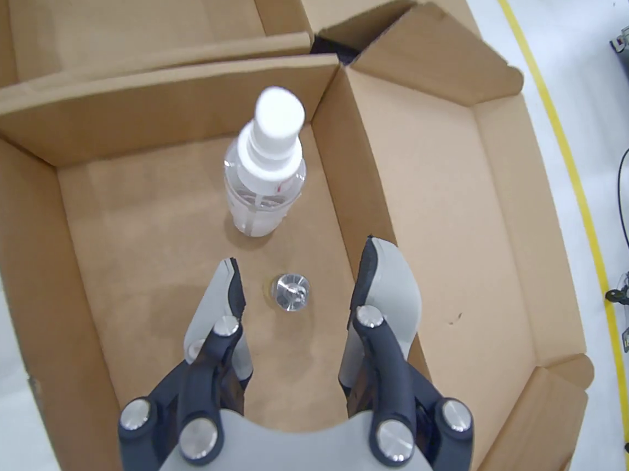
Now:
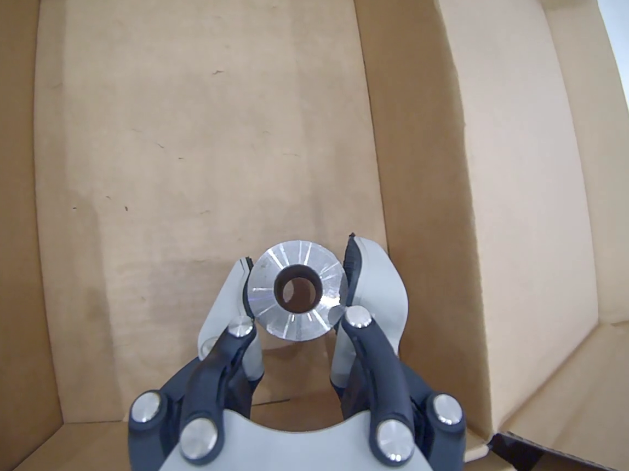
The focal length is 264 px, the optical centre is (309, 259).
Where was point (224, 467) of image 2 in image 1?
on the gripper
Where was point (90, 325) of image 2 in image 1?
[47, 72]
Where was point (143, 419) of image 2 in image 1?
on the gripper
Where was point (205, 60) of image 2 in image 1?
out of view
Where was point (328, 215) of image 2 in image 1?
out of view
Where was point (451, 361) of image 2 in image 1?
[289, 21]
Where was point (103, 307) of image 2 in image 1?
[56, 60]
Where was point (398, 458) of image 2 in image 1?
on the gripper
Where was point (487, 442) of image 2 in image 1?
[309, 35]
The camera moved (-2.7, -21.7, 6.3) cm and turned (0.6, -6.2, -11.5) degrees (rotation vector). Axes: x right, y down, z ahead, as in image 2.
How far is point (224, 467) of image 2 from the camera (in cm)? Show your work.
Same point in image 1: it moves with the camera, so can't triangulate
Depth by eye ≈ 5.2 cm
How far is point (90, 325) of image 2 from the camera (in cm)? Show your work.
Same point in image 1: (47, 72)
Lens distortion: too large to triangulate
Depth by eye ≈ 14.3 cm
